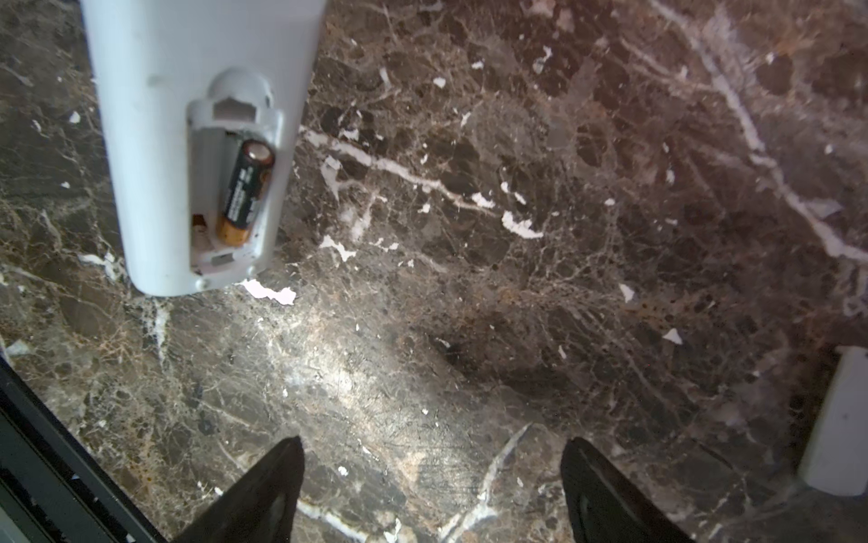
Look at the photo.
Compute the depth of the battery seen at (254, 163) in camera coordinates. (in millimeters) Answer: 97
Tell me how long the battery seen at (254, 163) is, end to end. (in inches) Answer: 1.5
